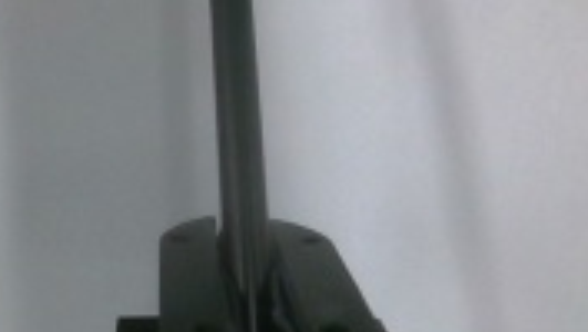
please estimate depth for the rod at x=234, y=71
I need it in centimeters. A rough figure will do. Return JSON.
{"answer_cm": 10}

Can you measure the rod at x=234, y=71 to the spot at pixel x=207, y=207 (centimeters)? A rough figure will do. Return JSON.
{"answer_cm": 7}

What's the camera depth reading for the spot at pixel x=569, y=270 (centimeters)? A rough figure will do. Return JSON.
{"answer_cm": 16}

What distance is the spot at pixel x=287, y=84 from the camera at (centimeters)? A rough figure will do. Return JSON.
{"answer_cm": 17}

depth from camera for the spot at pixel x=194, y=164
I need it in centimeters. A rough figure will do. Return JSON.
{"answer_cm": 16}

What's the range from the camera to the spot at pixel x=207, y=207 (centimeters)? A rough figure will do. Return JSON.
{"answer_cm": 16}

Depth reading at the spot at pixel x=430, y=78 (centimeters)? A rough figure will do. Return JSON.
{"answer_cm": 17}

